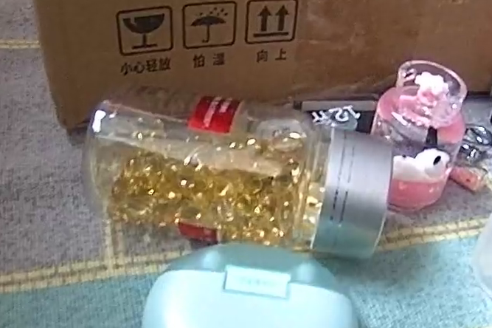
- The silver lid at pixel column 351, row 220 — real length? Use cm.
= 3.7
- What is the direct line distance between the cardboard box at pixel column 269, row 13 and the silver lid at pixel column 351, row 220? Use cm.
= 9.1
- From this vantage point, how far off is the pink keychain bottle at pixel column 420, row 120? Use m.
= 0.174
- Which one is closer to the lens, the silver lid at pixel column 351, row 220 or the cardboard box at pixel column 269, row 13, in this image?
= silver lid
